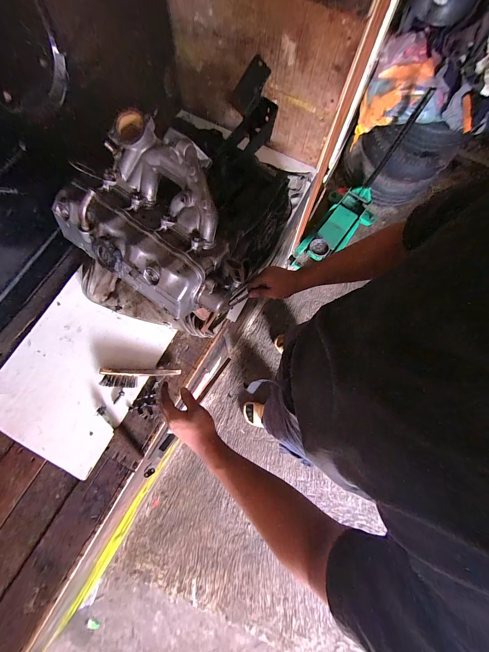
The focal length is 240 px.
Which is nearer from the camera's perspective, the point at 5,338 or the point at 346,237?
the point at 5,338

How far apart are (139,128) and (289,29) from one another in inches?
18.87

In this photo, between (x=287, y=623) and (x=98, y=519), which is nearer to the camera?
(x=98, y=519)

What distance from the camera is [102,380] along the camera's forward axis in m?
0.642

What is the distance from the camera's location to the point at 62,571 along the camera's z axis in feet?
1.858

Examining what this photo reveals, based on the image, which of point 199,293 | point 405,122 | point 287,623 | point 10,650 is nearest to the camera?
point 199,293

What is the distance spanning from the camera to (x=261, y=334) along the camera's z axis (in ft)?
4.586

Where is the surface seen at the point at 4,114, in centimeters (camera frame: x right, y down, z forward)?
(-47.4, -41.6, 48.2)

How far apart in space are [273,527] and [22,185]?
2.694 ft

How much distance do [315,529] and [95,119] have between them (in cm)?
92.0

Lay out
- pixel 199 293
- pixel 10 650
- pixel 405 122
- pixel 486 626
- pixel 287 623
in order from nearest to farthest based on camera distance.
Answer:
pixel 486 626 → pixel 199 293 → pixel 10 650 → pixel 287 623 → pixel 405 122

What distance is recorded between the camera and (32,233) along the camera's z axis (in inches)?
24.33

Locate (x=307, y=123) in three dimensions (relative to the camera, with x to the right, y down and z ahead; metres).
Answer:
(0.193, -0.622, 0.750)

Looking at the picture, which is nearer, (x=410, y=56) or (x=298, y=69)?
(x=298, y=69)

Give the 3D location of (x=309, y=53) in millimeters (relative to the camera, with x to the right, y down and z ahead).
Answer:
(160, -673, 604)

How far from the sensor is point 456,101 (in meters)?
1.094

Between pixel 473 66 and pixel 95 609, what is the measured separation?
288.5 cm

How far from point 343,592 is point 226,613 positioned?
1.271 meters

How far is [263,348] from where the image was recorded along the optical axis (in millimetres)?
1369

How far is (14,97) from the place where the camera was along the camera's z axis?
0.479 meters

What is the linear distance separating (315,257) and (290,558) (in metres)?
1.247

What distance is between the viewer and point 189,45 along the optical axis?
707 millimetres

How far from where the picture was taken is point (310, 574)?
28.4 cm
